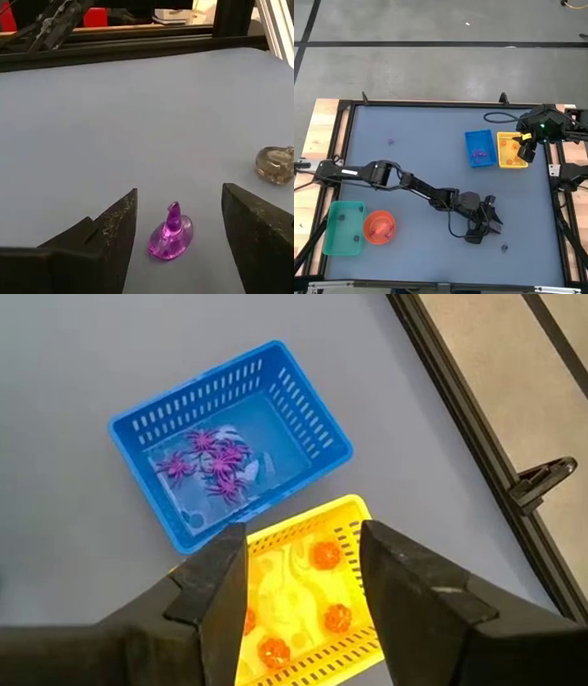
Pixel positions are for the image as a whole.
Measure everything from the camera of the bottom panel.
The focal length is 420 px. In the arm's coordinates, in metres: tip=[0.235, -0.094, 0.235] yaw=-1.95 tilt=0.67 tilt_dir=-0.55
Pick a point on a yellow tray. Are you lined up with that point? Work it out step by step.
Yellow tray: pixel (297, 635)
Spot straight below the gripper: (232, 587)
Error right in the picture: about 0.052 m
Error up in the picture: about -0.036 m
Picture right, in the arm's axes = (cos(yaw), sin(yaw)) = (cos(-1.95), sin(-1.95)) = (-0.370, -0.929)
Picture up, in the arm's axes = (-sin(yaw), cos(yaw)) = (0.929, -0.370)
Move = error right * picture right + error up * picture up = 0.052 * (-0.370, -0.929) + (-0.036) * (0.929, -0.370) = (-0.053, -0.035) m
Target = tip + move = (0.235, -0.094) + (-0.053, -0.035) = (0.182, -0.129) m
Length of the move = sqrt((-0.053)^2 + (-0.035)^2) = 0.064 m
Lined up (within 0.02 m)? 0.064 >= 0.02, so no
